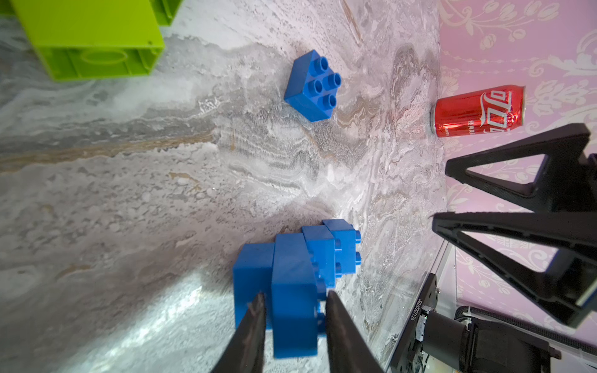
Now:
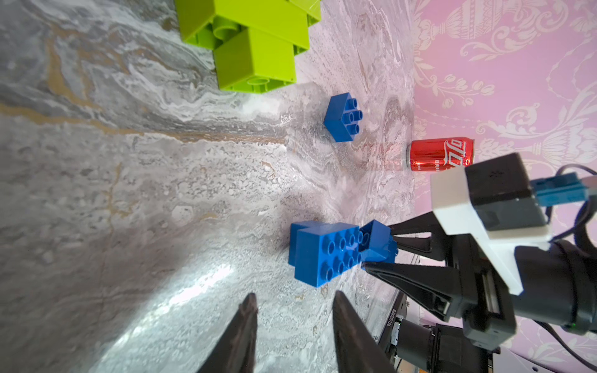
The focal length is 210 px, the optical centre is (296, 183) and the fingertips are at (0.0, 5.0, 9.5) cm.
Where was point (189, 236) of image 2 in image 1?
[39, 306]
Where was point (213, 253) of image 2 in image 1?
[95, 315]
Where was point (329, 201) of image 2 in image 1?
[307, 201]
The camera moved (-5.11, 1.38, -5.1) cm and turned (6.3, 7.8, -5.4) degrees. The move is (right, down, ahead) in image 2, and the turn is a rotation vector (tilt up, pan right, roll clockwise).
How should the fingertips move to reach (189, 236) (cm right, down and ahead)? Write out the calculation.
Same point in image 1: (39, 306)
Lens distortion: small
Without the rotation = (39, 306) rotated by (-6.3, -7.8, 5.4) degrees = (-91, 338)
Shift in x = -91 - 189 = -280 px
Pixels from centre = -91 - 296 = -387 px
Depth = (focal length * move right - pixels from centre * move ahead) / shift = (210 * (-5.11) - (-387) * (-5.1)) / (-280) = (-1073.1 - 1973.7) / (-280) = -3046.8 / (-280) = 10.9 cm
Right of the camera ≈ -5.5 cm
Down from the camera ≈ 2.6 cm
Offset = (right, down, depth) - fingertips = (-5.5, 2.6, 10.9) - (0.0, 5.0, 9.5) = (-5.5, -2.4, 1.4) cm
Would the fingertips close on that exact spot? no
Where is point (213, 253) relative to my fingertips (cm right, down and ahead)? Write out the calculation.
Same point in image 1: (95, 315)
Lens distortion: small
Without the rotation = (95, 315) rotated by (-6.3, -7.8, 5.4) degrees = (-8, 350)
Shift in x = -8 - 213 = -221 px
Pixels from centre = -8 - 296 = -304 px
Depth = (focal length * move right - pixels from centre * move ahead) / shift = (210 * (-5.11) - (-304) * (-5.1)) / (-221) = (-1073.1 - 1550.4) / (-221) = -2623.5 / (-221) = 11.9 cm
Right of the camera ≈ -4.7 cm
Down from the camera ≈ 3.7 cm
Offset = (right, down, depth) - fingertips = (-4.7, 3.7, 11.9) - (0.0, 5.0, 9.5) = (-4.7, -1.3, 2.4) cm
Would the fingertips close on that exact spot? no
